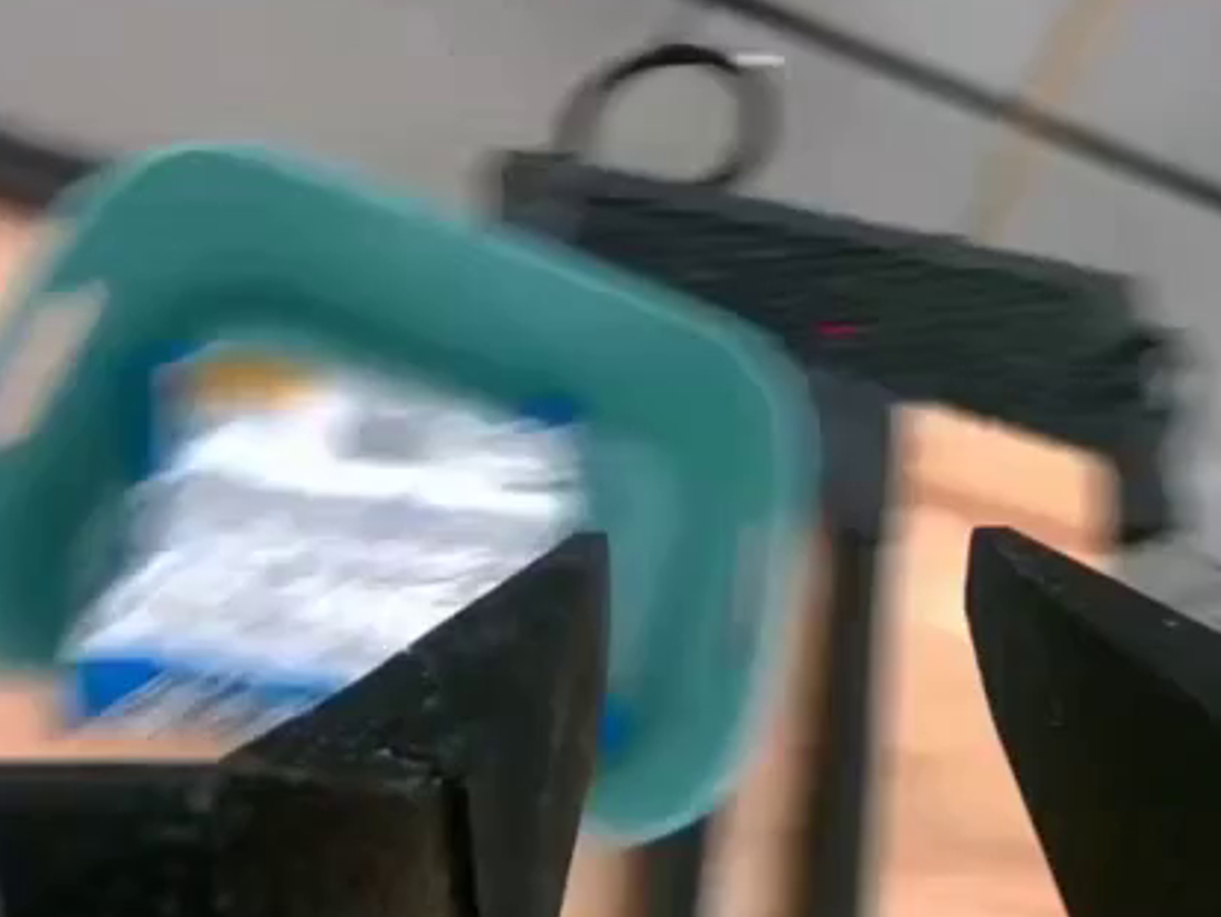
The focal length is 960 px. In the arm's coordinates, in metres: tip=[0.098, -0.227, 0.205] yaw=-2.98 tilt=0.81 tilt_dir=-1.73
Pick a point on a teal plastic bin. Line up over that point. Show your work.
Teal plastic bin: at (228, 237)
Where the gripper would land: (512, 709)
Error right in the picture ~ -0.097 m
Error up in the picture ~ 0.123 m
Picture right, in the arm's axes = (cos(yaw), sin(yaw)) = (cos(-2.98), sin(-2.98)) = (-0.987, -0.161)
Picture up, in the arm's axes = (-sin(yaw), cos(yaw)) = (0.161, -0.987)
Move = error right * picture right + error up * picture up = -0.097 * (-0.987, -0.161) + 0.123 * (0.161, -0.987) = (0.116, -0.106) m
Goal = tip + move = (0.098, -0.227) + (0.116, -0.106) = (0.214, -0.333) m
Distance to move = sqrt(0.116**2 + (-0.106)**2) = 0.157 m
Already lined up (within 0.02 m)? 0.157 >= 0.02, so no
